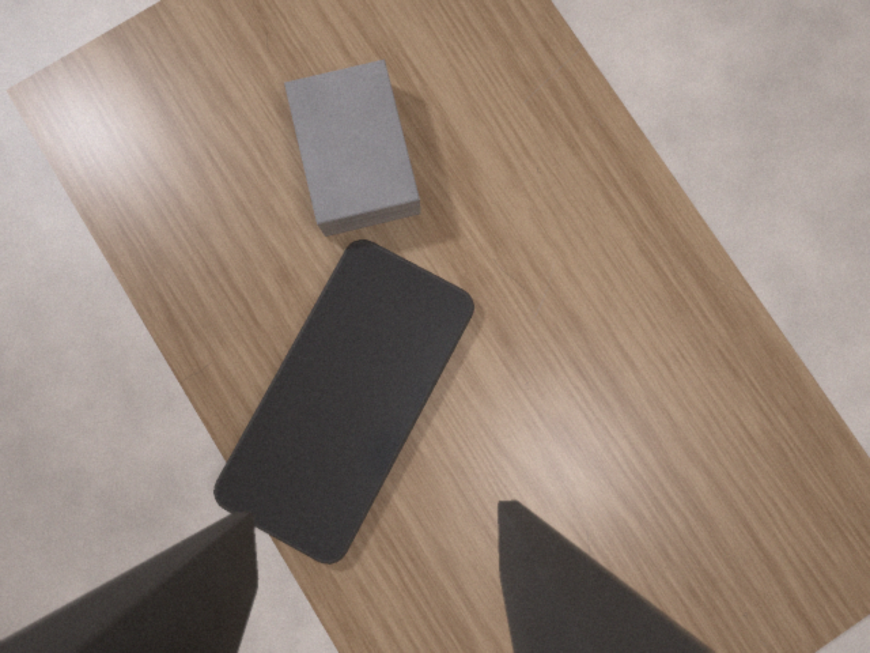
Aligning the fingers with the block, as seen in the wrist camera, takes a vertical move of 10.0 cm up.
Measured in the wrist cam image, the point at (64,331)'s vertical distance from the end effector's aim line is 1.1 cm up.
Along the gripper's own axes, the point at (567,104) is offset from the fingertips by 8.7 cm to the right, 12.8 cm up and 23.6 cm forward.
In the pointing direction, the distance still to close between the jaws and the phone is 19.4 cm.
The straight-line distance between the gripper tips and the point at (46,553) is 27.4 cm.
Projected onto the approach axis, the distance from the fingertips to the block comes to 20.6 cm.
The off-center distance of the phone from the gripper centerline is 2.8 cm to the left.
